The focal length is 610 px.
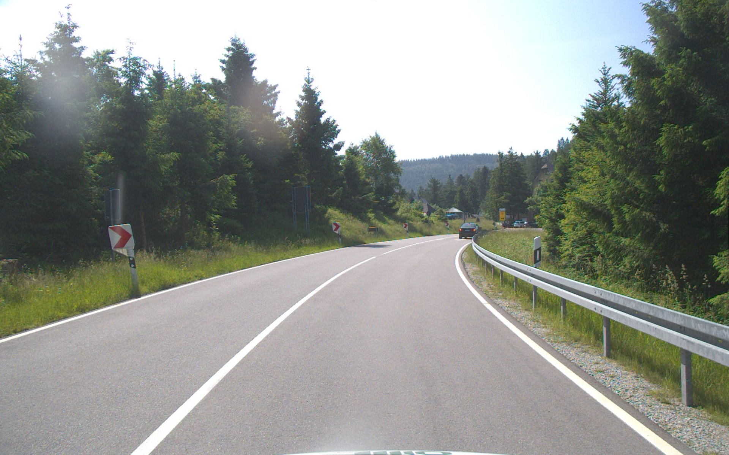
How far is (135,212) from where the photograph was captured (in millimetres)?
25571

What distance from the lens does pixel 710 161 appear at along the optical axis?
59.6 feet

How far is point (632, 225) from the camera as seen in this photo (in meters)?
18.4

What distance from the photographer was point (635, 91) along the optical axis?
19.5 m

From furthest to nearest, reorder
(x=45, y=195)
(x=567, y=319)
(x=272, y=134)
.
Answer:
1. (x=272, y=134)
2. (x=45, y=195)
3. (x=567, y=319)

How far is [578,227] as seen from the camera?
91.0 feet

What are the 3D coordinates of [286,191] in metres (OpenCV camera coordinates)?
(-6.13, -2.27, 44.92)

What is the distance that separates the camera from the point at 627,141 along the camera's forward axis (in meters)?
20.5

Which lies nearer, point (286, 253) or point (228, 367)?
point (228, 367)

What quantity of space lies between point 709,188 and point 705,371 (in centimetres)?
1219

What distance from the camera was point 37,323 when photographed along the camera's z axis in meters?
9.57

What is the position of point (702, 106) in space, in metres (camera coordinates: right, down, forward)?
(9.24, -3.12, 17.05)

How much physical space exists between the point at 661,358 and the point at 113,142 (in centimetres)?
2317

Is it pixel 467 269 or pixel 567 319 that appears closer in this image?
pixel 567 319

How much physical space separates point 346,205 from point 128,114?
3651 centimetres

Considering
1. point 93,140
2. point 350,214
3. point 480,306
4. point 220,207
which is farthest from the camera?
point 350,214

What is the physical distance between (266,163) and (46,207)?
19.8m

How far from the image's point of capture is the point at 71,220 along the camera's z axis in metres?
22.9

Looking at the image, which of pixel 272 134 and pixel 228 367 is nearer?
pixel 228 367

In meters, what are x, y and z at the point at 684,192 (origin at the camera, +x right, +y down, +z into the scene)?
(9.46, -0.90, 18.50)

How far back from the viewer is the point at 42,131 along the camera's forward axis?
21.5 metres

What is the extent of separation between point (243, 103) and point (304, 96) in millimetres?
4876

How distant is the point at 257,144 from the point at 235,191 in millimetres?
4592
